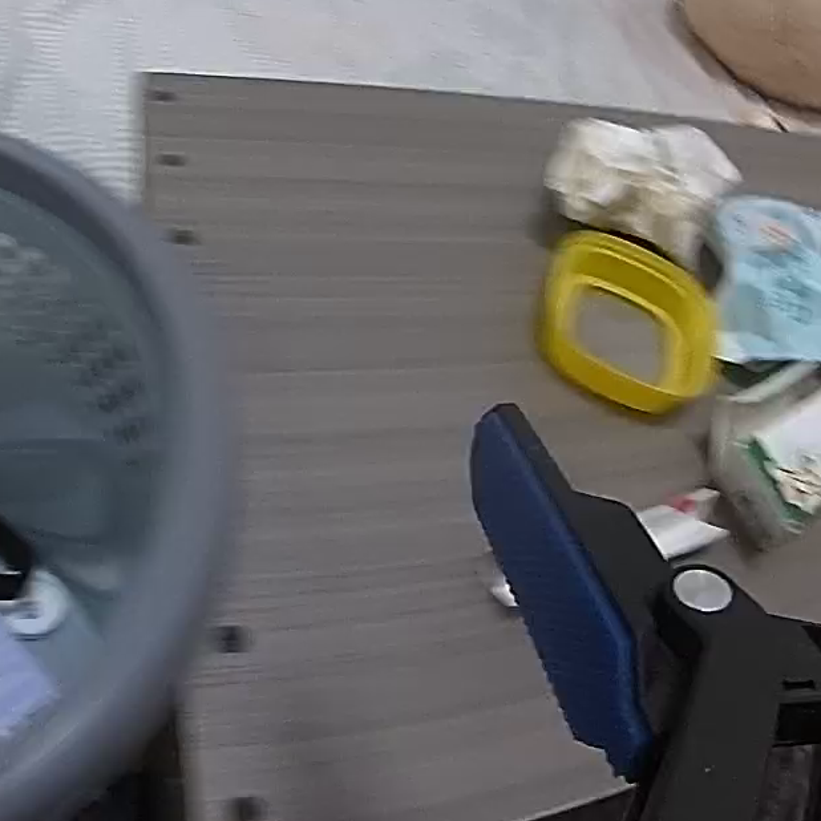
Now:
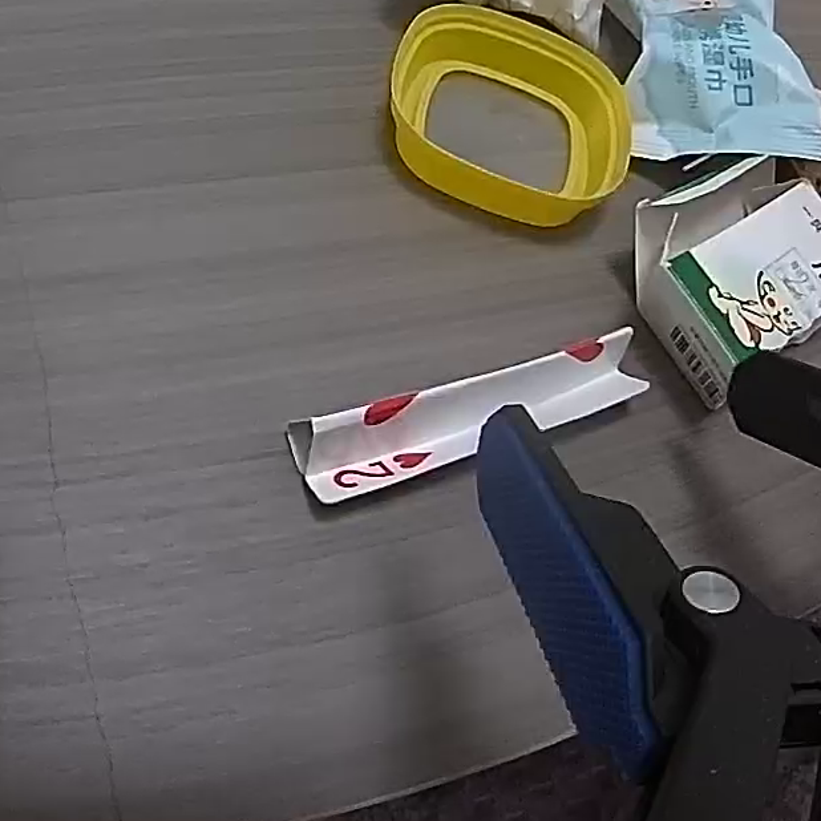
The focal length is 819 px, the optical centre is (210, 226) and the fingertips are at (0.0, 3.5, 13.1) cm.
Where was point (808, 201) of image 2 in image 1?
out of view
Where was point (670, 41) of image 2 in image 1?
[749, 269]
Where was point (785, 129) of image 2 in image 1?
out of view
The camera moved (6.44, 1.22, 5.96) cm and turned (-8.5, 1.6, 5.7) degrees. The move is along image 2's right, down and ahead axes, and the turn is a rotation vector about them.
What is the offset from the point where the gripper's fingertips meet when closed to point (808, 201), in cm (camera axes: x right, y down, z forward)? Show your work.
Same point in image 1: out of view, so can't triangulate
Depth ≈ 19.1 cm
Right of the camera ≈ 17.3 cm
Down from the camera ≈ -0.7 cm
Offset = (right, down, depth) - fingertips = (17.3, -0.7, 19.1) - (0.0, 3.5, 13.1) = (17.3, -4.2, 6.0) cm
Would the fingertips close on that exact spot? no
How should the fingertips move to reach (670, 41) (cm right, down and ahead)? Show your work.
Same point in image 1: (749, 269)
Lens distortion: too large to triangulate
Depth ≈ 21.9 cm
Right of the camera ≈ 14.2 cm
Down from the camera ≈ -5.7 cm
Offset = (right, down, depth) - fingertips = (14.2, -5.7, 21.9) - (0.0, 3.5, 13.1) = (14.2, -9.2, 8.8) cm
Would the fingertips close on that exact spot? no
